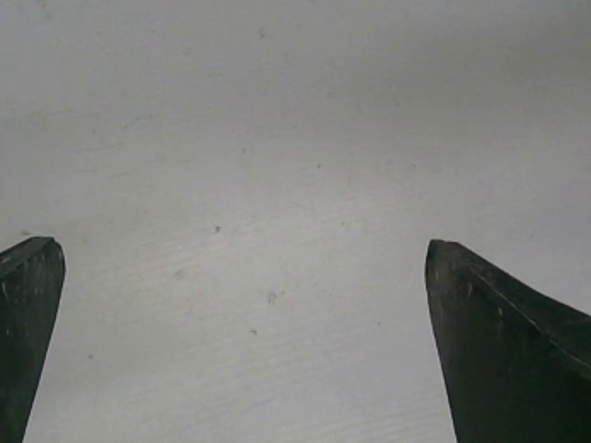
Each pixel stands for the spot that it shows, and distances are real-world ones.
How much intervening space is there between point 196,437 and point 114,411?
0.040m

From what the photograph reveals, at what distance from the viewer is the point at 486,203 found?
39.3cm

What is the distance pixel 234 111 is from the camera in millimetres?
362

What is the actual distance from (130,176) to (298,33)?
0.131 metres

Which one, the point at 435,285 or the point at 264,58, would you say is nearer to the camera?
the point at 435,285

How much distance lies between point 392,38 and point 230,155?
0.128 metres

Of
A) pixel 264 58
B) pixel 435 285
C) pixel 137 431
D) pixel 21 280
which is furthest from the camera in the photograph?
pixel 264 58

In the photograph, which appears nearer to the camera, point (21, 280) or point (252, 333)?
point (21, 280)

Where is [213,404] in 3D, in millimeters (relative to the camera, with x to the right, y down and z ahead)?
(-40, 88, 326)

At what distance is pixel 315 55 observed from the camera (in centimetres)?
38.4

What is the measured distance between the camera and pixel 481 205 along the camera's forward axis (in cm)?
39.2

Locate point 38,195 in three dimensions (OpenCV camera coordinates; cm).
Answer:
(-12.7, -1.3, 32.4)

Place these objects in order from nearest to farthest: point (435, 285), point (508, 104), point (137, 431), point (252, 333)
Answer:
1. point (435, 285)
2. point (137, 431)
3. point (252, 333)
4. point (508, 104)

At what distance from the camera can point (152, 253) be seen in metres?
0.333

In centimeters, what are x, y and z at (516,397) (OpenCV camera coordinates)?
(3.2, 2.5, 9.9)

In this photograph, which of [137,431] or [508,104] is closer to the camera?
[137,431]

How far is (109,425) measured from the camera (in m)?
0.311

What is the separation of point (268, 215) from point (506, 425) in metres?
0.256

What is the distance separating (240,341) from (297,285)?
4.1 centimetres

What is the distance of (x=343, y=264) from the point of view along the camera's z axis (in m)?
0.360

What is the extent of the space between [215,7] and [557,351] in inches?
12.91

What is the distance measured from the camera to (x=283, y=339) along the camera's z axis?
1.123ft

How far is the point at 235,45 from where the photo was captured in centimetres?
37.1
